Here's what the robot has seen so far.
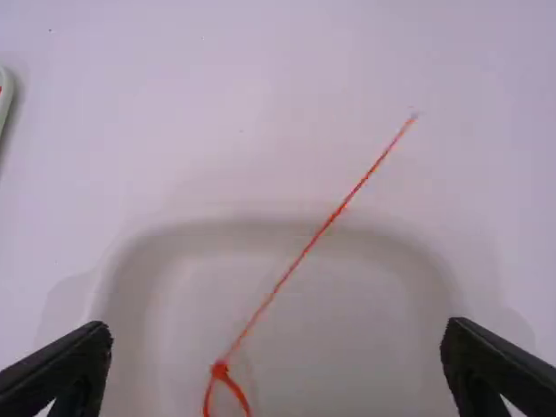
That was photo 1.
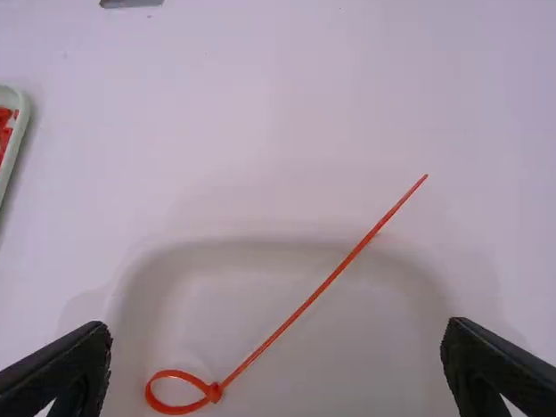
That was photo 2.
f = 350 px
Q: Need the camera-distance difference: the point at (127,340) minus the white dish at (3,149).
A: Just about -7.8 cm.
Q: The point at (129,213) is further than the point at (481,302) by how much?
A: Approximately 4.4 cm.
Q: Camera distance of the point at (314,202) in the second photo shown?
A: Somewhere near 24.0 cm.
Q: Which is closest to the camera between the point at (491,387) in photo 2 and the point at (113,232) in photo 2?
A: It's the point at (491,387) in photo 2.
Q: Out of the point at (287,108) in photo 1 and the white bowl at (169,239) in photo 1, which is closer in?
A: The white bowl at (169,239) in photo 1 is in front.
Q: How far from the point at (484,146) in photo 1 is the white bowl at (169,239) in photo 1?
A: Straight line: 21.0 cm.
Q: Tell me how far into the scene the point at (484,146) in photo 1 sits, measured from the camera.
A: 23.1 cm.
